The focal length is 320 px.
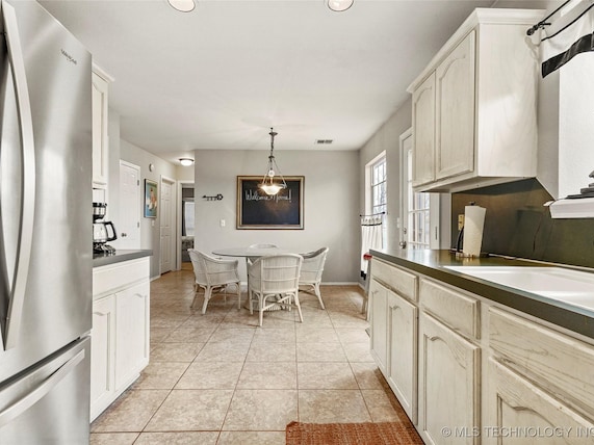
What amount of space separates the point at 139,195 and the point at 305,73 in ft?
13.6

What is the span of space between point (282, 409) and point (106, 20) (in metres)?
2.65

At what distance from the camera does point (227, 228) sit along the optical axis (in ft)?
18.6

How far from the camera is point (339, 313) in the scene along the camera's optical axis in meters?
3.89

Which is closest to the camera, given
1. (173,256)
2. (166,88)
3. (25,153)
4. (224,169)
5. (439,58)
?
(25,153)

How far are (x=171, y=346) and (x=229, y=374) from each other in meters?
0.81

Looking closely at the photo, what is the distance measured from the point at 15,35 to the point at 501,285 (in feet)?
5.06

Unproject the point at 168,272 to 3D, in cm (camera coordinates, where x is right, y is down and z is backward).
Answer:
(-280, 109, -696)

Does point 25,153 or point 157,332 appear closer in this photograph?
point 25,153

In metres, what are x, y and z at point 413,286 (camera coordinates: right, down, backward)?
(0.58, 0.32, -1.60)

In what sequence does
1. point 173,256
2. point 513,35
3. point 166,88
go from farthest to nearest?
point 173,256 → point 166,88 → point 513,35

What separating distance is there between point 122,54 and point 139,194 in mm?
3560

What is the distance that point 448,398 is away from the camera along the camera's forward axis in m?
1.23

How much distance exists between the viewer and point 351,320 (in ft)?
11.8

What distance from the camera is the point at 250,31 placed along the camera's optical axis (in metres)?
2.17

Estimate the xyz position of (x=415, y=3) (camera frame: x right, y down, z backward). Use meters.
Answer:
(0.70, -1.29, -1.88)

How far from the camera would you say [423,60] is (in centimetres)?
257

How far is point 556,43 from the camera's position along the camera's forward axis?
1444 millimetres

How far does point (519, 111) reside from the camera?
1561mm

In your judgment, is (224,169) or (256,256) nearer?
(256,256)

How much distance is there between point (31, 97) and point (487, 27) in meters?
1.89

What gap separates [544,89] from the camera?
153 centimetres

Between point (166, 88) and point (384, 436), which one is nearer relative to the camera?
point (384, 436)
